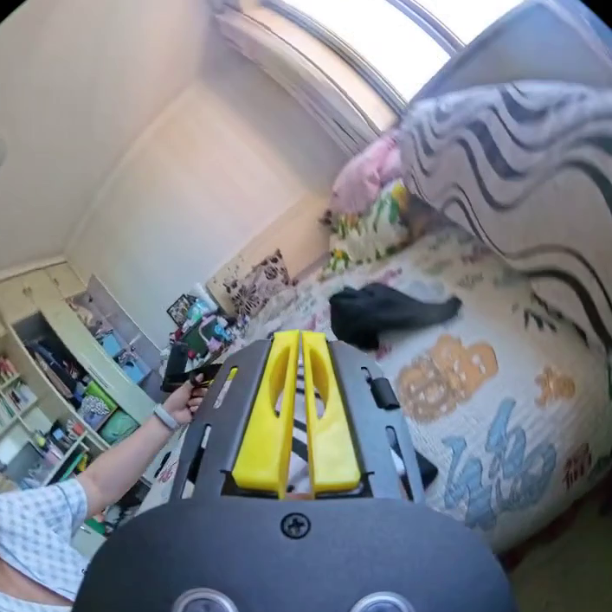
From the viewpoint of this photo, the point at [115, 513] is 4.7 ft away.
Of the point at [210, 190] and the point at [136, 375], the more distant from the viewpoint is the point at [136, 375].
The distance separating the point at [214, 145] and the point at [328, 219] is roughly 4.3 ft.
The point at [328, 219] appears at a camera distance of 7.1 ft.
Of the point at [214, 145] and the point at [363, 138], the one nearer the lens is the point at [363, 138].
Measured in 3D, the distance from the point at [222, 337] to the point at [115, 513] is 7.8 ft.
Measured from the camera, the point at [222, 337] is 7.2 ft away.
